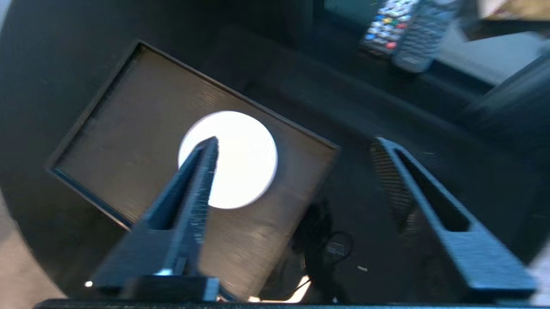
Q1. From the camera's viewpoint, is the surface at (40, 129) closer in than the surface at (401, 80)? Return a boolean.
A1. false

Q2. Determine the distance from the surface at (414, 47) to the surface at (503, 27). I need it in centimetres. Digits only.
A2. 12.9

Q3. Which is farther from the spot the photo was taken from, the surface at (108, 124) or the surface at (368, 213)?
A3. surface at (108, 124)

